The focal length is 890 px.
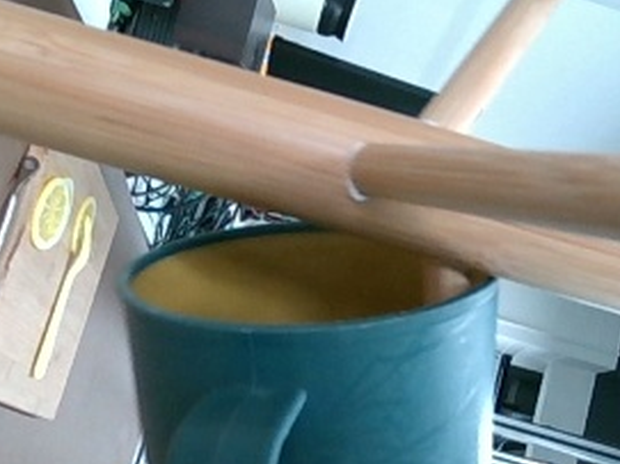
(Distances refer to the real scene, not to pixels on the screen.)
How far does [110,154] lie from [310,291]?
0.069m

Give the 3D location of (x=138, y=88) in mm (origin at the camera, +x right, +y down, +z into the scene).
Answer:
(-30, -25, 159)

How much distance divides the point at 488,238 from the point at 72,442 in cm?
111.0

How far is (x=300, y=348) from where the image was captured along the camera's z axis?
15.5cm

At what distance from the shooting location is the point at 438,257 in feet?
0.579

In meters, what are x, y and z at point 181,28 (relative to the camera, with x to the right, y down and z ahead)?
(-0.118, -0.185, 0.833)

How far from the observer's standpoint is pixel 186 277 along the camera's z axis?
20.4 cm

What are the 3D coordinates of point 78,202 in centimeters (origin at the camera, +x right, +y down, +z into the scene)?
(-20.7, -2.6, 80.0)

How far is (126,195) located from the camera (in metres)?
1.078

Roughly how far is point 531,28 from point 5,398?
65.1 cm

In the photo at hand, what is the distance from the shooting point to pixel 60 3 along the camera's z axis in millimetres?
663

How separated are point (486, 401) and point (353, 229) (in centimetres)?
4.6

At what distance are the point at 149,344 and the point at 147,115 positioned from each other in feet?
0.138

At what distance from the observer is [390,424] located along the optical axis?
0.162 m

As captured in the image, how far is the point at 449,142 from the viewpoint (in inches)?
6.13

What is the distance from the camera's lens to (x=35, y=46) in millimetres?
160

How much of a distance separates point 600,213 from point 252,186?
0.078 meters

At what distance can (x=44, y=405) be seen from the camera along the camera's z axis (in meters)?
0.875
